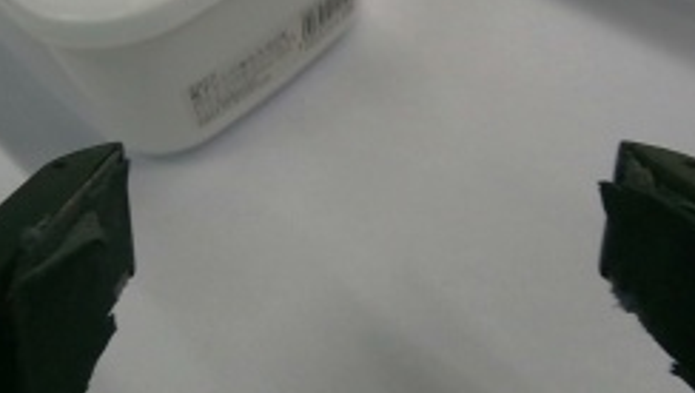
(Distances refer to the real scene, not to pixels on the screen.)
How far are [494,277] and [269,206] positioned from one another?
6.6cm

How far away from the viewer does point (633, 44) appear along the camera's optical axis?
211 millimetres

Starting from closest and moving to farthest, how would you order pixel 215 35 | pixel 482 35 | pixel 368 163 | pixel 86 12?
pixel 86 12 → pixel 215 35 → pixel 368 163 → pixel 482 35

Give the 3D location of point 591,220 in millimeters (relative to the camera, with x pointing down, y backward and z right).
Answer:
(6, -179, 68)

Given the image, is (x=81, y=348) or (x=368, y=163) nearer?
(x=81, y=348)

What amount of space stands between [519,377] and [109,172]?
0.114 metres

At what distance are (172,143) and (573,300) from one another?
11.9 cm

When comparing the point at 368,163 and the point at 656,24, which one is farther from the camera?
the point at 656,24

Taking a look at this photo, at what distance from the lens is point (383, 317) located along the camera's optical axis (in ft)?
0.544

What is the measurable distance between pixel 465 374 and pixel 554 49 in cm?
11.5

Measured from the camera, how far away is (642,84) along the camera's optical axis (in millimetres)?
203

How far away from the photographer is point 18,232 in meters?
0.069

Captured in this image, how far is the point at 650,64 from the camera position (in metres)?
0.207

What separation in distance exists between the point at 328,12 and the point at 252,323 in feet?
0.316

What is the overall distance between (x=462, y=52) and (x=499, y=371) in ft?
0.349

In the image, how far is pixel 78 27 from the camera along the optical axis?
0.434 ft

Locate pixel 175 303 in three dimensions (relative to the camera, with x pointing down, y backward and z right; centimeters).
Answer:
(2.9, -16.8, -4.7)

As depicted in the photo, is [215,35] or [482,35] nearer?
[215,35]

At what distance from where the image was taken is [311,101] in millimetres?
202

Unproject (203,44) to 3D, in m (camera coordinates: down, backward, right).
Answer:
(-0.039, -0.154, -0.037)

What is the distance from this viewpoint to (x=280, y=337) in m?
0.163

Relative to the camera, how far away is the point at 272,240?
177 mm

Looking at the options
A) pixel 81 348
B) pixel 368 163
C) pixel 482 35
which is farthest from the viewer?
pixel 482 35
